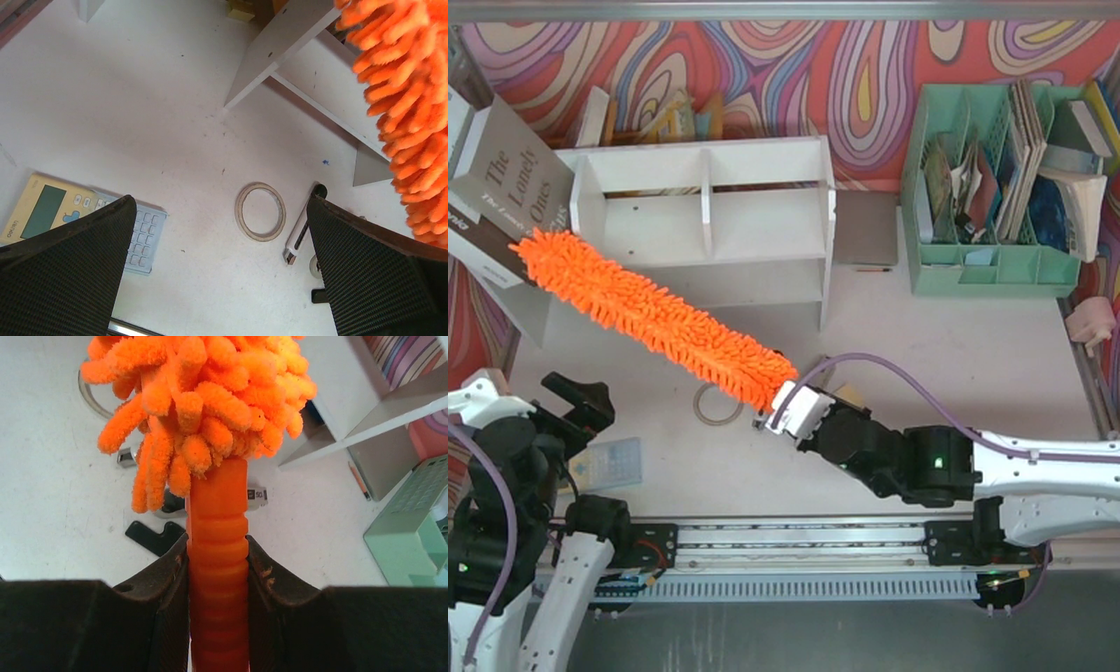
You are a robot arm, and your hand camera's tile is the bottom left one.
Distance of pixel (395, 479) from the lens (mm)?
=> 570 millimeters from the camera.
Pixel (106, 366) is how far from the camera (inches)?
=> 3.4 inches.
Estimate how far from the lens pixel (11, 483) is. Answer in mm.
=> 267 millimeters or so.
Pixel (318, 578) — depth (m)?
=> The depth is 0.437 meters.
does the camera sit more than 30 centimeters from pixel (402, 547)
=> Yes
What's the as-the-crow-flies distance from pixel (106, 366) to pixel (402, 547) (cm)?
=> 50.3 centimeters or so.
